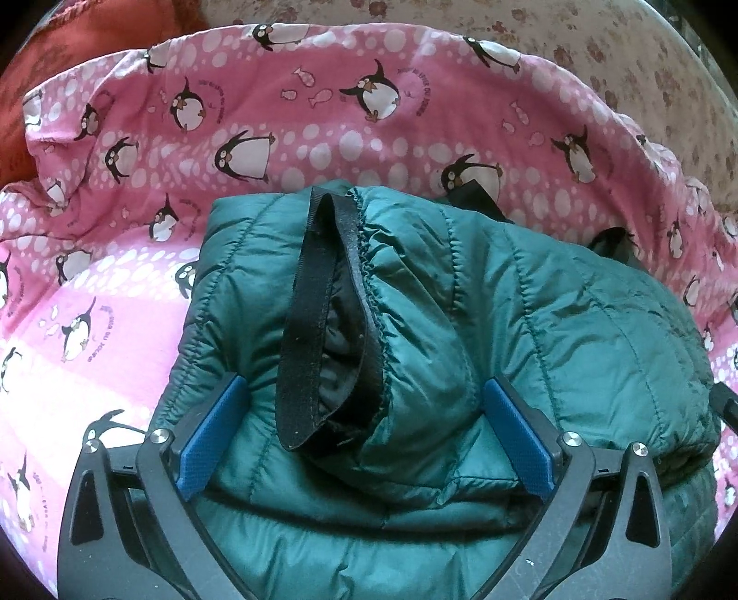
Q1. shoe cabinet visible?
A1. No.

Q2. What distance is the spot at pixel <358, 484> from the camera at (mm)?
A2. The spot at pixel <358, 484> lies at roughly 78 mm from the camera.

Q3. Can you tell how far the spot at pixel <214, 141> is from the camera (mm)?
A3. The distance between the lens and the spot at pixel <214, 141> is 197 mm.

